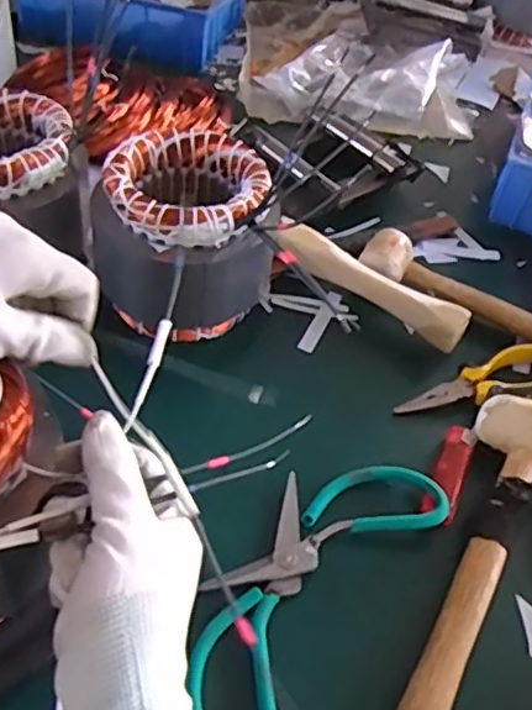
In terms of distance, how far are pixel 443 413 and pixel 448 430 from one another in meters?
0.021

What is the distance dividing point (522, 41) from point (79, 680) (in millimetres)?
1181

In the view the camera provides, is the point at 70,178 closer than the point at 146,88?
Yes

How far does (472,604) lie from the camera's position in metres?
0.438

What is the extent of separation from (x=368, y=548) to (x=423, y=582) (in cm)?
4.2

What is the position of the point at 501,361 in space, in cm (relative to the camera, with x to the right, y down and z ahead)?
(20.2, 0.5, 60.8)

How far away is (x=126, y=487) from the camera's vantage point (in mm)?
326

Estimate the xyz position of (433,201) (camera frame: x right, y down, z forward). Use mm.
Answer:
(190, -174, 788)

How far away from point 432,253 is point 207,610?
44.5 cm

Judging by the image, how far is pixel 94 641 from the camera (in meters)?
0.295

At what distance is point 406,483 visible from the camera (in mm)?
517

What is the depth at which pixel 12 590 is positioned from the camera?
364 mm

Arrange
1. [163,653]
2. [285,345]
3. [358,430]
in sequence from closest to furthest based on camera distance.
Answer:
[163,653] → [358,430] → [285,345]

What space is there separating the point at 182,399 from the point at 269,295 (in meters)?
0.160

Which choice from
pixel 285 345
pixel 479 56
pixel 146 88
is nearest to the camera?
pixel 285 345

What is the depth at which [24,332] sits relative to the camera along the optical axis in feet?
1.145

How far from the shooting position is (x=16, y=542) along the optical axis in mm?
318

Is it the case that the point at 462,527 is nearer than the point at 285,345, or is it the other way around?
the point at 462,527

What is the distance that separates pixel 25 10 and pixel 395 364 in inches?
28.95

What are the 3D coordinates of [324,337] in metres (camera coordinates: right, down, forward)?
(0.051, -0.016, 0.621)

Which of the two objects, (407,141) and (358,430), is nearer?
(358,430)

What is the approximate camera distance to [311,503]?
0.490m

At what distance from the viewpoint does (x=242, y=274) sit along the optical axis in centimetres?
54.7
